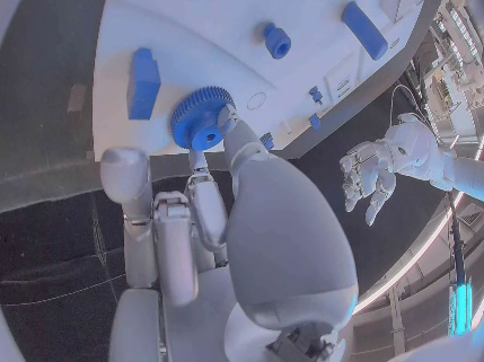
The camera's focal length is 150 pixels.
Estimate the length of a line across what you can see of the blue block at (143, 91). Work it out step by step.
Real span ≈ 3.1 cm
Opposite edges: (140, 120), (148, 49)
Span in pixels = √((148 − 140)² + (120 − 49)²) = 71 px
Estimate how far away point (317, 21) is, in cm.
8.3
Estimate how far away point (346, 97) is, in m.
0.29
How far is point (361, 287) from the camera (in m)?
0.89
